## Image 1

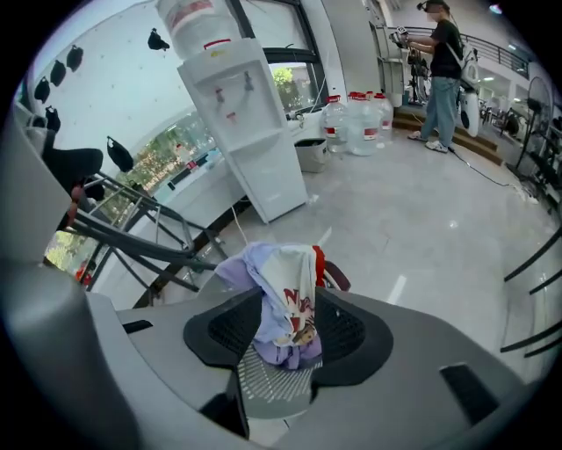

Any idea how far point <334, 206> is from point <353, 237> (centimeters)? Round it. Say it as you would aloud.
Twenty-two centimetres
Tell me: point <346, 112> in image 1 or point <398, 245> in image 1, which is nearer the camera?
Point <398, 245> in image 1
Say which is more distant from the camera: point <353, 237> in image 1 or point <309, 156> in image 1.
Point <309, 156> in image 1
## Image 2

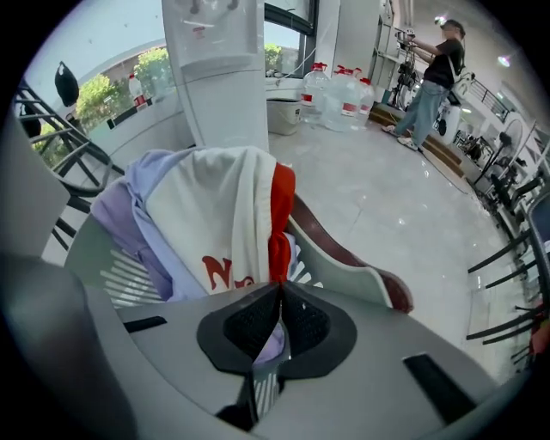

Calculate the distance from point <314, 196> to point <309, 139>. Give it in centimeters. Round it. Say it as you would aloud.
Fifty-three centimetres
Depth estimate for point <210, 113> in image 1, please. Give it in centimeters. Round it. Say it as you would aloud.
Thirty-five centimetres
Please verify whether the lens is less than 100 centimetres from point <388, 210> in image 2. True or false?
True
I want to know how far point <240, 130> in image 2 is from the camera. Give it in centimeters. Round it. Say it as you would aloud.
Forty-three centimetres
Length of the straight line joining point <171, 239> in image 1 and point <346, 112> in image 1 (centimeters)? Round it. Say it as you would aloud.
One hundred fifty-six centimetres
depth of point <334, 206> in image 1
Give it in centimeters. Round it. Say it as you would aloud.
Seventy-three centimetres
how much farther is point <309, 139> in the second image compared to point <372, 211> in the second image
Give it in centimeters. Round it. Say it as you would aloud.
Thirty-two centimetres
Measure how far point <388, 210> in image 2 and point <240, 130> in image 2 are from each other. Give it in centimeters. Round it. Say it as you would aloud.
Sixty-eight centimetres
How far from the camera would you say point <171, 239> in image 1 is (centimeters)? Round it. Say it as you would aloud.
Sixty-four centimetres
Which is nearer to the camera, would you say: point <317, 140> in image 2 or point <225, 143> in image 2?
Point <225, 143> in image 2
